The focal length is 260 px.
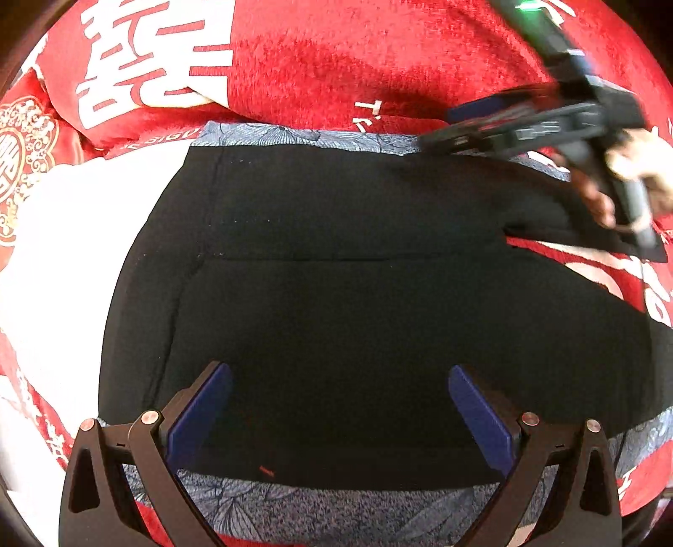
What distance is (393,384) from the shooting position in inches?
5.09

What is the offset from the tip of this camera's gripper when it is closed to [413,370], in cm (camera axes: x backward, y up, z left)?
(-0.1, -1.1, -4.1)

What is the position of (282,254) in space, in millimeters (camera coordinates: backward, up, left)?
(-164, 20, 36)

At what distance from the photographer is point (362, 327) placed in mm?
142

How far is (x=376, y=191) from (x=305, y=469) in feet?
0.630

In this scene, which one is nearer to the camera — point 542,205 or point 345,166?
point 542,205

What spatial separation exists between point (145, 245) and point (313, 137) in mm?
188

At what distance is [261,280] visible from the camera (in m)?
0.155

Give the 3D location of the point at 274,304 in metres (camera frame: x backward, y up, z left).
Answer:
(-0.148, -0.011, 0.037)

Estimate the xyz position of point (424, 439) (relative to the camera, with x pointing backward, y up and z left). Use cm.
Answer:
(-11.6, -8.2, -4.6)

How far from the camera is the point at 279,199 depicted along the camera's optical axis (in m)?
0.187

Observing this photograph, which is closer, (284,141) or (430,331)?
(430,331)

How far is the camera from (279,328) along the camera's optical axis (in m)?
0.142

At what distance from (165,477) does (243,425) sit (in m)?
0.085

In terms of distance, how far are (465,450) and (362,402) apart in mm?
67

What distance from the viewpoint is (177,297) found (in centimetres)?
14.8

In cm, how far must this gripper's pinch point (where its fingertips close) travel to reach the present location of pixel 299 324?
2.8

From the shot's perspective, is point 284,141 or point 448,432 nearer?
point 448,432

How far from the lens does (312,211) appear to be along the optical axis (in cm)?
18.0

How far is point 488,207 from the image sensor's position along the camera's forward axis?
16.1 cm

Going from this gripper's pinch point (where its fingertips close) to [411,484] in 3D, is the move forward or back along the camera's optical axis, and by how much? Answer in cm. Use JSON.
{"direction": "back", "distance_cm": 2.3}

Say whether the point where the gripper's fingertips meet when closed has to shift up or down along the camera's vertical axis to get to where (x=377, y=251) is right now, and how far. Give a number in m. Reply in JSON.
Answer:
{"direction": "up", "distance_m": 0.057}

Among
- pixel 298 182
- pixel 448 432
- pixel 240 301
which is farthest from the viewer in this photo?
pixel 298 182

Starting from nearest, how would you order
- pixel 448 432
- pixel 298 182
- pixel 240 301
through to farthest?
pixel 448 432 → pixel 240 301 → pixel 298 182

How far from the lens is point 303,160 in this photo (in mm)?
212

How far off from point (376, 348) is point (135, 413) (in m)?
0.160

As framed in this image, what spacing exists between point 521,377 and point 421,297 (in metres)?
0.083
